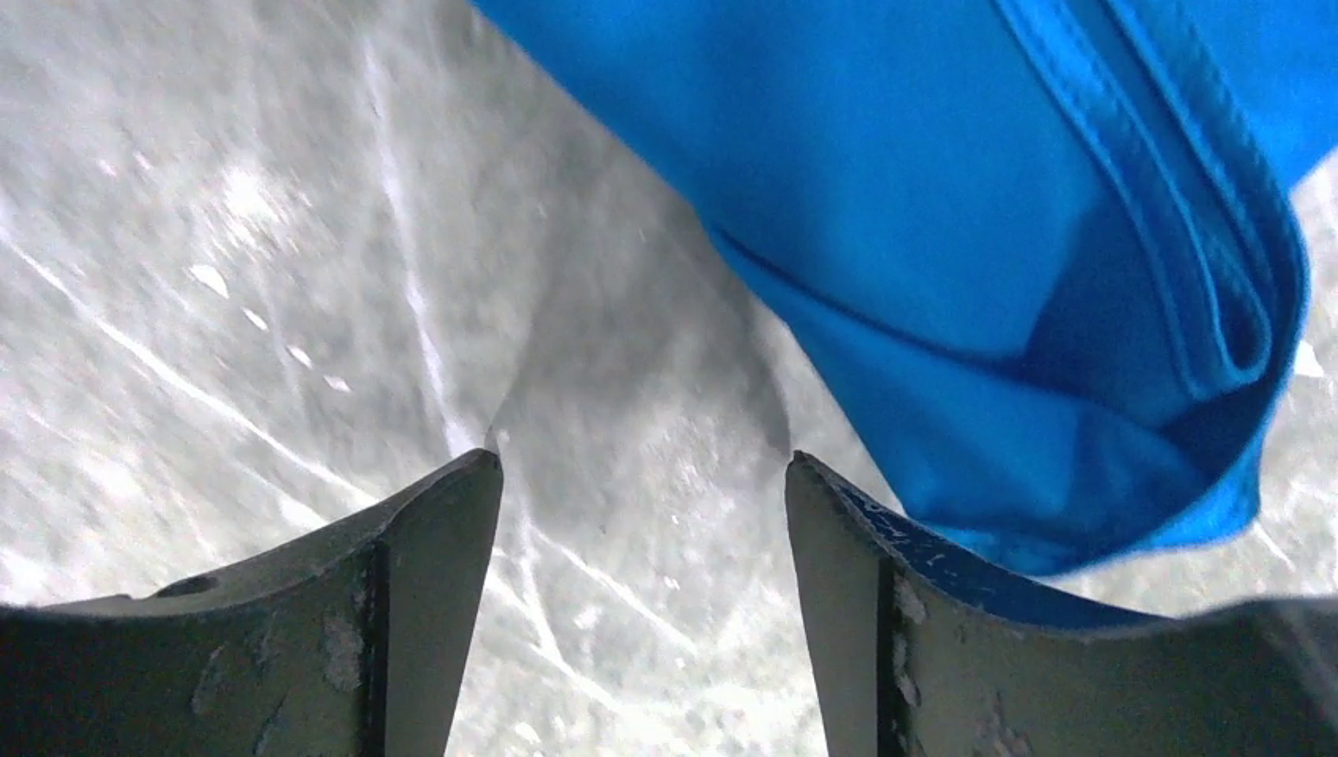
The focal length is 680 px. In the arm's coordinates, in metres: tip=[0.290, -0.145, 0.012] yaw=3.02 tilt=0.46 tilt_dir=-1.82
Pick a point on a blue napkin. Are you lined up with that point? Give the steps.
Blue napkin: pixel (982, 177)
Where the gripper would land: (639, 450)
Error right in the image ≈ 0.063 m
Error up in the image ≈ 0.061 m
Image right, in the arm's axes = (cos(yaw), sin(yaw)) = (cos(3.02), sin(3.02)) = (-0.993, 0.121)
Image up, in the arm's axes = (-sin(yaw), cos(yaw)) = (-0.121, -0.993)
Move = error right * image right + error up * image up = 0.063 * (-0.993, 0.121) + 0.061 * (-0.121, -0.993) = (-0.070, -0.053) m
New position = tip + move = (0.290, -0.145) + (-0.070, -0.053) = (0.220, -0.198) m
Length of the move = sqrt((-0.070)^2 + (-0.053)^2) = 0.088 m
Lined up (within 0.02 m)? 0.088 >= 0.02, so no
